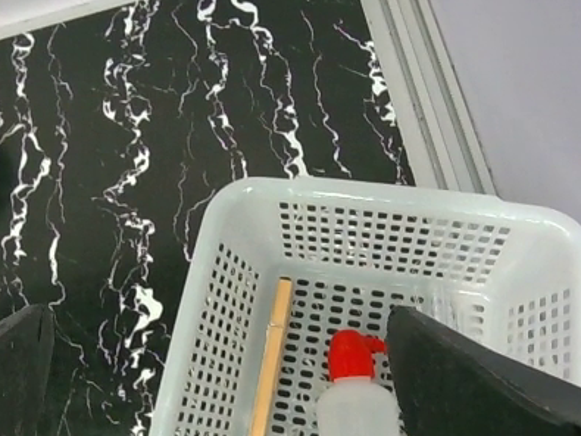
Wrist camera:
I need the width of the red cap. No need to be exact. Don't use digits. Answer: Three centimetres
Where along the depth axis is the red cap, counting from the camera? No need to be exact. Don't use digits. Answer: Forty-three centimetres
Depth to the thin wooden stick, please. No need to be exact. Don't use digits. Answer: Forty-six centimetres
